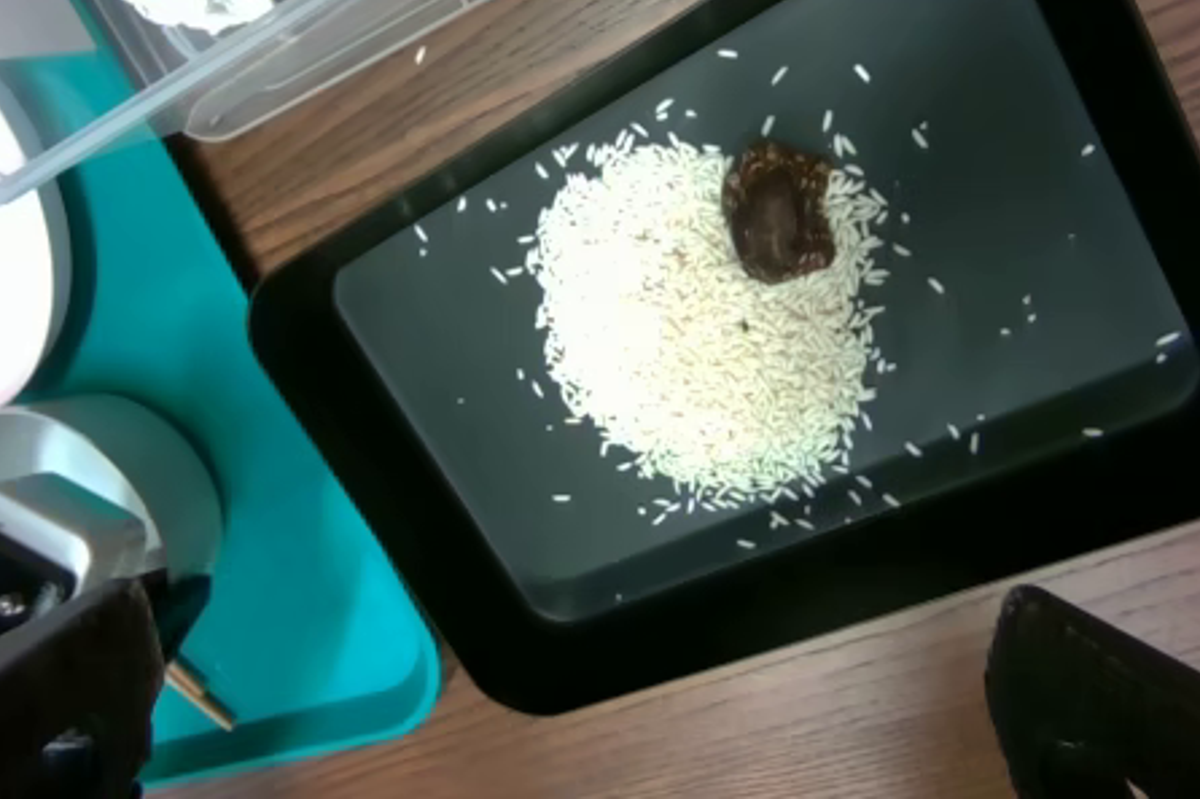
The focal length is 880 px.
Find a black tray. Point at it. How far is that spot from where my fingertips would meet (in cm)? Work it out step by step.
Where the fingertips would meet: pixel (566, 632), depth ~ 9.5 cm
Black tray: pixel (590, 601), depth ~ 34.1 cm
Forward = object depth - fingertip depth = 34.1 - 9.5 = 24.6 cm
Right of the fingertips ~ 0.9 cm
Down from the fingertips ~ 7.9 cm
Distance = sqrt(forward**2 + right**2 + down**2) = sqrt(24.6**2 + 0.9**2 + 7.9**2) = 25.9 cm
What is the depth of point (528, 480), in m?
0.330
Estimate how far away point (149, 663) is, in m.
0.095
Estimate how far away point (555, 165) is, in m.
0.287
